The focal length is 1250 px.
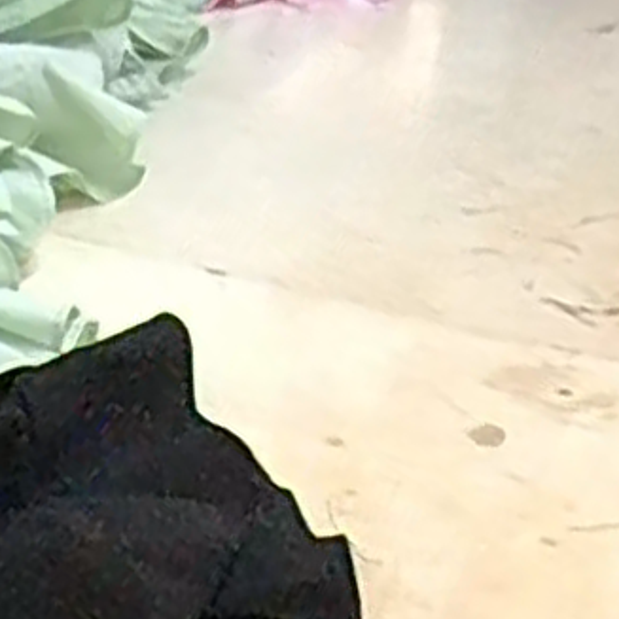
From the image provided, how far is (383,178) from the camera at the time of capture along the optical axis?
1.015 metres

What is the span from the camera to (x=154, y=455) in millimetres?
551

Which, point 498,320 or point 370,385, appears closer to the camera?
point 370,385

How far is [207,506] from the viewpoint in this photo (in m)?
0.527

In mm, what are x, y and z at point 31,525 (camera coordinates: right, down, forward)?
(-113, 87, 518)

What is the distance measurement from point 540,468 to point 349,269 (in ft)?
0.755

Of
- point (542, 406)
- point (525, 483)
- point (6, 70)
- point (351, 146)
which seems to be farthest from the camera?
point (351, 146)

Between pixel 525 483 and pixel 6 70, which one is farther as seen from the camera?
pixel 6 70

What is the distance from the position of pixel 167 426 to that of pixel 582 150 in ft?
1.948

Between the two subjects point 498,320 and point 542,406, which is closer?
point 542,406

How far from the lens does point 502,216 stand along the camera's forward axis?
3.068 feet

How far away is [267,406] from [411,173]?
40.8 centimetres

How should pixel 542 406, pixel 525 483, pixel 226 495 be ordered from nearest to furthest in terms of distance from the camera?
pixel 226 495 → pixel 525 483 → pixel 542 406

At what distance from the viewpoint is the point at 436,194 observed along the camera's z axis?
39.49 inches

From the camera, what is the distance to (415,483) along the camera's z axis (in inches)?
23.86

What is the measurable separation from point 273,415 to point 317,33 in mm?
895

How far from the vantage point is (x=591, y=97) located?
3.856 feet

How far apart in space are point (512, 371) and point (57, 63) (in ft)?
1.343

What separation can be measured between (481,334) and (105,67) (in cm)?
43.5

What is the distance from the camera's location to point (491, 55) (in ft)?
4.085

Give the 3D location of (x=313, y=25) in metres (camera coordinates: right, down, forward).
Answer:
(0.005, -0.333, 1.453)

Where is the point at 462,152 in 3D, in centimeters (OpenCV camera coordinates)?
(12.5, -12.8, 102.0)

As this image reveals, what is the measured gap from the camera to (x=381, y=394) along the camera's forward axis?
675mm
